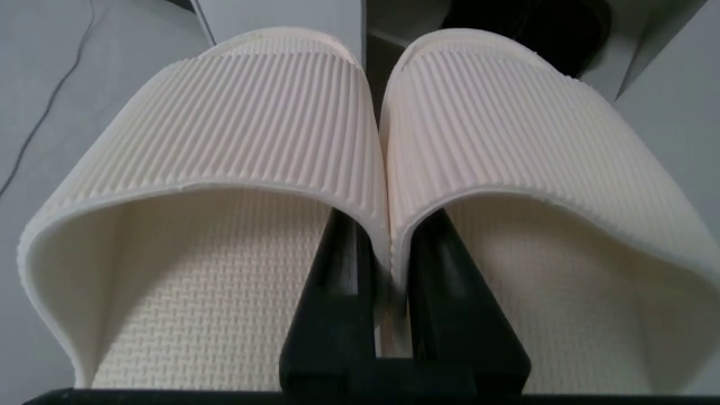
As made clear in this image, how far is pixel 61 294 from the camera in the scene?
0.510 ft

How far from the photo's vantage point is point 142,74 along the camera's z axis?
38.76 inches

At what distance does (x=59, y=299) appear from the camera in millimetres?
154
